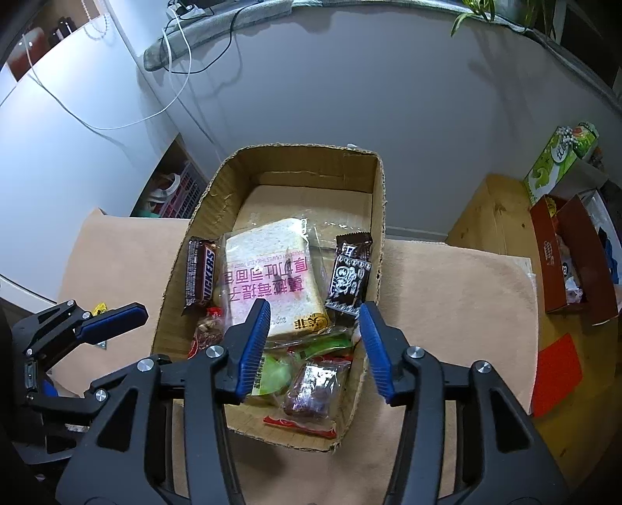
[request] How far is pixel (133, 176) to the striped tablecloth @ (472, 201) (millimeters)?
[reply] I can't answer that: there isn't a striped tablecloth in the photo.
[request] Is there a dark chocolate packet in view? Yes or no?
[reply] yes
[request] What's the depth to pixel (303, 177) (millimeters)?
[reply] 266 mm
